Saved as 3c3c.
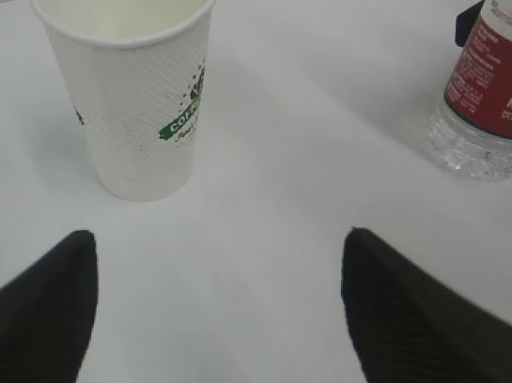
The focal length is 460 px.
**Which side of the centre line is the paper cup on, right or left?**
Left.

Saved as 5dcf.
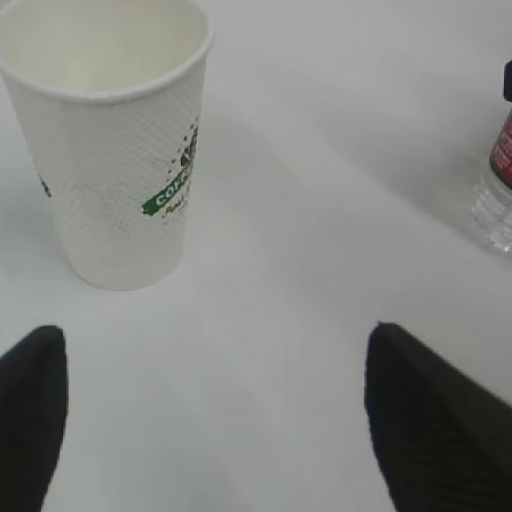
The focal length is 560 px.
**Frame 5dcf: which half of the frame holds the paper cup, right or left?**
Left.

